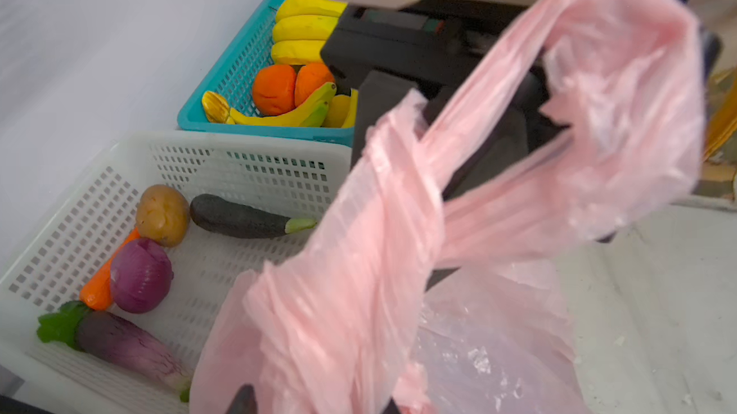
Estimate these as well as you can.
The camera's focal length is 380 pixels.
Q: Across the image, toward the onion, which way does the pink plastic bag seen at x=624, y=112 need to go? Left or right?
A: Left.
Q: in the picture, is the pink plastic bag seen at x=624, y=112 down or up relative to the onion?
A: Up.
Q: Is advancing the gripper 16 cm too little to take its fingertips up to the onion? True or false?
A: True.
Q: Does sliding the onion across to the pink plastic bag seen at x=624, y=112 bring it closer to the camera or take it farther from the camera?
A: Closer.
